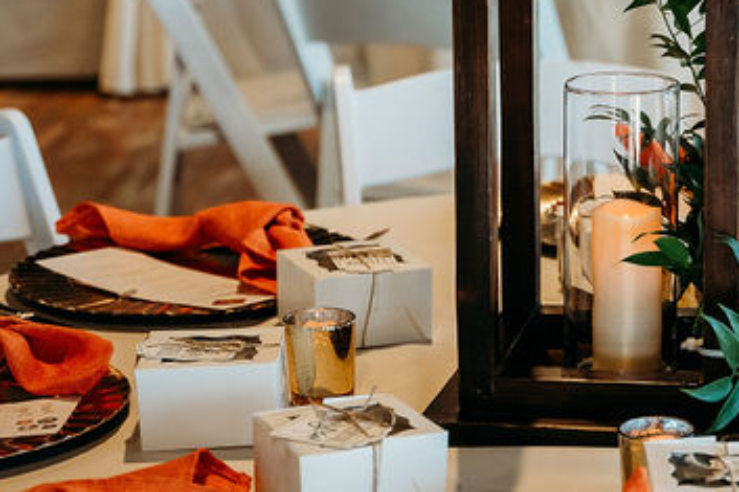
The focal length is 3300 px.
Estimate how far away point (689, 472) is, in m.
2.050
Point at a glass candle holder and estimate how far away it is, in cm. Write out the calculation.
Location: (616, 218)
Edge pixels: (612, 375), (620, 72)
Size in pixels = √((620 - 612)² + (375 - 72)²) = 303 px
True size ≈ 20.7 cm
Depth = focal length · true size / size in pixels = 3300 · 20.7 / 303 = 225.4 cm
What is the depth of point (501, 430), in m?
2.279
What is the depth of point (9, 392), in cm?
239.4
